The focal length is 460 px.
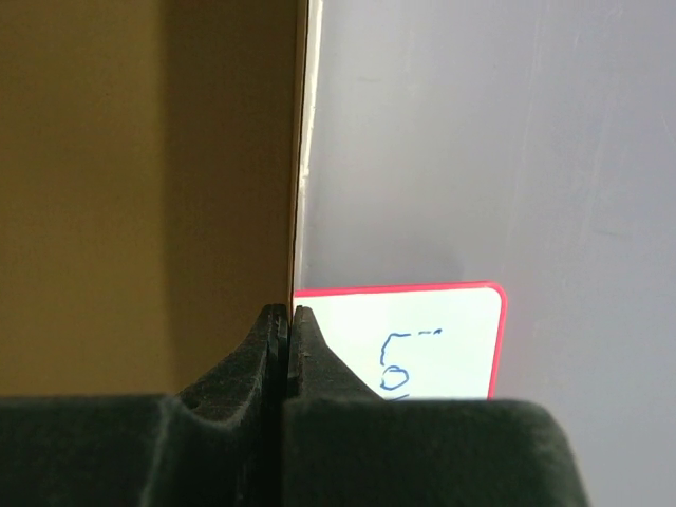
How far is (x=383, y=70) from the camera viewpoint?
1.694 feet

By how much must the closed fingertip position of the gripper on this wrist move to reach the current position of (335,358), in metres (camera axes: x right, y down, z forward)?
(0.014, 0.002, -0.052)

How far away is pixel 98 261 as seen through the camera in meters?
0.21

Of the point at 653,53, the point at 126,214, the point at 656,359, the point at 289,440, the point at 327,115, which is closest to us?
the point at 289,440

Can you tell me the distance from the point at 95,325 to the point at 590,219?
43.8 centimetres

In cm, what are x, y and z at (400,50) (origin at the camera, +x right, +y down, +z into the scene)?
(6.8, -22.2, 50.4)

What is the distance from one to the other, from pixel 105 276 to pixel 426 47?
0.42 metres

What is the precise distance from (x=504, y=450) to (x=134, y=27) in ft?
0.69

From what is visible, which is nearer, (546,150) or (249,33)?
(249,33)

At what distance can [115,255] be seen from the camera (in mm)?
205

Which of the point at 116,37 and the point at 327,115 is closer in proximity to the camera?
the point at 116,37

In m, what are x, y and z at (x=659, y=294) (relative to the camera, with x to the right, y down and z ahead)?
(0.296, 0.038, 0.438)

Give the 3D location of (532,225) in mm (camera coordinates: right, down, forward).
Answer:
(197, -28, 478)

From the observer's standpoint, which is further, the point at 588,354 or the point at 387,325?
the point at 588,354

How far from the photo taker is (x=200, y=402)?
2.84 inches

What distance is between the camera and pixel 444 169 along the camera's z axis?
1.661 feet

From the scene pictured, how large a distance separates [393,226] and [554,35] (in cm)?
24.3

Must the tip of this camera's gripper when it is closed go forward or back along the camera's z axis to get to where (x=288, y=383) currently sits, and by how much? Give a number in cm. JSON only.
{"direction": "back", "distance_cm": 6.6}

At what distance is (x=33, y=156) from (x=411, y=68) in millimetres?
406

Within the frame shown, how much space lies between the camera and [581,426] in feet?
1.61

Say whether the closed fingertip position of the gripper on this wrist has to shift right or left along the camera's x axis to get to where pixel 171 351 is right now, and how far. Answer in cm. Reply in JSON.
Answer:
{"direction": "left", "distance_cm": 6.3}

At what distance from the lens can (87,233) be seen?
0.20 metres

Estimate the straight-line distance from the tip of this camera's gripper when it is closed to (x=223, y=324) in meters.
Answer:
0.06

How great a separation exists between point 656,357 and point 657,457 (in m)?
0.10

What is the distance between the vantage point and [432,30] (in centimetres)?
48.8

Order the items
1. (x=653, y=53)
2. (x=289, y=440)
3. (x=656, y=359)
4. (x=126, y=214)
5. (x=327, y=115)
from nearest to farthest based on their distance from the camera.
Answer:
(x=289, y=440)
(x=126, y=214)
(x=653, y=53)
(x=656, y=359)
(x=327, y=115)

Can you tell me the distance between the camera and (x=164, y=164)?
7.63 inches
